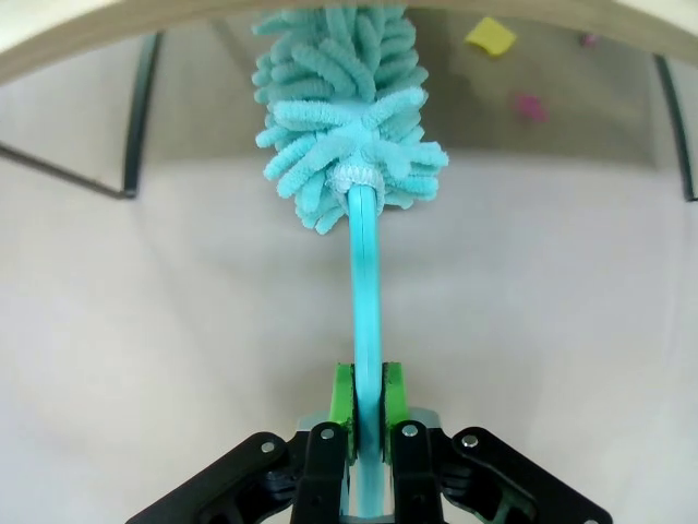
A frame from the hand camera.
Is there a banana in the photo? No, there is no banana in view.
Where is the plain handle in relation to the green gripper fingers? The handle is between the two green gripper fingers.
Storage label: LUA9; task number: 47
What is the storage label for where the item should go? The storage label is LUA9.
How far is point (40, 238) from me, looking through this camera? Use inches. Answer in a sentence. The camera is separated from point (40, 238) by 8.8 in.
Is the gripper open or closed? Closed around a handle
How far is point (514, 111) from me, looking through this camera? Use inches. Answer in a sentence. The distance between the lens and point (514, 111) is 8.6 in.
